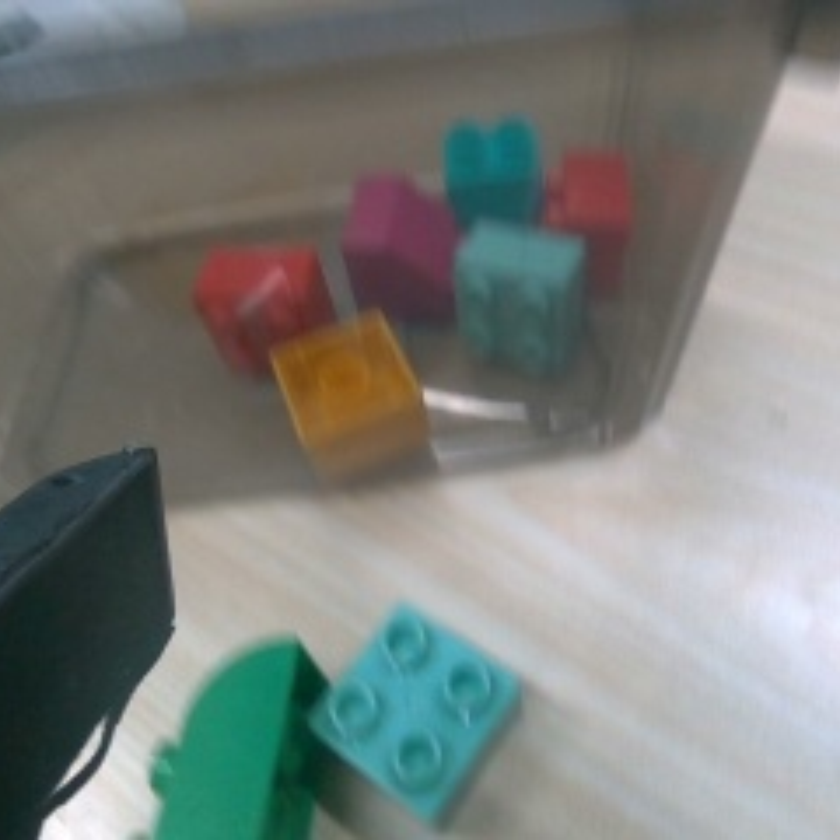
**Question:** If a sideways scanning beam hits the green block at (229, 778) after the teal block at (411, 719), is it travelling toward the right or left?
**Answer:** Left.

**Question:** From the viewpoint of someone looking back toward the camera, is the teal block at (411, 719) right of the green block at (229, 778)?
**Answer:** No.

